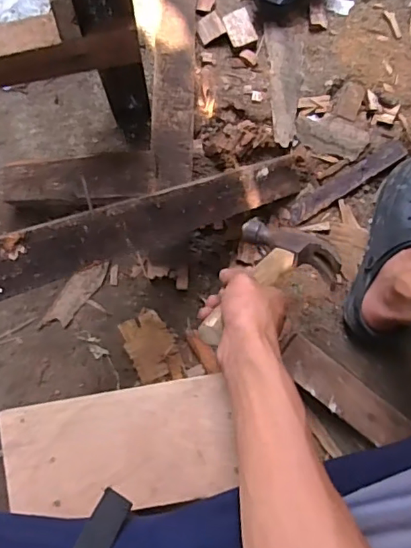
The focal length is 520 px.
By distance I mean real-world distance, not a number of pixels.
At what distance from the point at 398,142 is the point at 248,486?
2.006ft

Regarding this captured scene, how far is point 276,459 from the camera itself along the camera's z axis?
1.250 feet

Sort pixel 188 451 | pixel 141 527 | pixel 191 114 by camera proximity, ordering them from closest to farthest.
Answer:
1. pixel 141 527
2. pixel 188 451
3. pixel 191 114

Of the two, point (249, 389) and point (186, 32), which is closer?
point (249, 389)

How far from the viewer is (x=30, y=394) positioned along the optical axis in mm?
770

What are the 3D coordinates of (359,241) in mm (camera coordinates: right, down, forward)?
(229, -50, 787)

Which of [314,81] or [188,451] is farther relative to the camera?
[314,81]

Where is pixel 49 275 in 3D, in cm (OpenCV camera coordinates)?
(-15.5, 0.2, 51.0)

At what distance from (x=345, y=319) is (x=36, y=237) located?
0.458m

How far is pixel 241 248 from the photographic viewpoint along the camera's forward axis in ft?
2.591

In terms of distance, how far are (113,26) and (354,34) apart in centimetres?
45.4

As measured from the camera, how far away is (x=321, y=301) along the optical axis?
79.0 centimetres

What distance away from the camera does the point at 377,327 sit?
27.99 inches

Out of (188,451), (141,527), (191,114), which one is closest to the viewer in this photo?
(141,527)

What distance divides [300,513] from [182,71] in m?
0.627

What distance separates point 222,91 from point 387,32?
279 millimetres

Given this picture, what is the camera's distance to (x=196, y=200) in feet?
2.122

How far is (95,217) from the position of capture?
0.548 meters

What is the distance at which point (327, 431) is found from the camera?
74.8cm

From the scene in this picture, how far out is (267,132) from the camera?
2.630 ft

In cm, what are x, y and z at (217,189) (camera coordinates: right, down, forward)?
(1.5, -11.0, 67.5)

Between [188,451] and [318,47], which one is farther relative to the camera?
[318,47]

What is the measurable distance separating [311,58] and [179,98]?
225 mm
